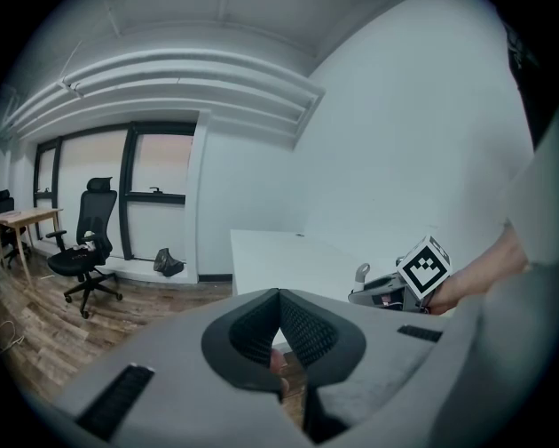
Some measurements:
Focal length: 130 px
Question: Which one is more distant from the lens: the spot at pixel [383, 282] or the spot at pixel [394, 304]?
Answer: The spot at pixel [383, 282].

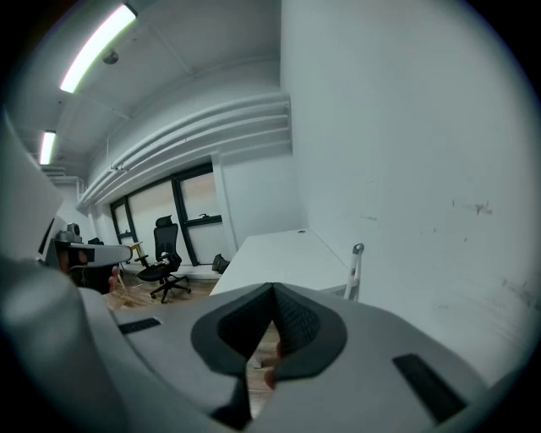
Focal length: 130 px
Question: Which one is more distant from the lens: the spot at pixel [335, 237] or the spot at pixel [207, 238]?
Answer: The spot at pixel [207, 238].

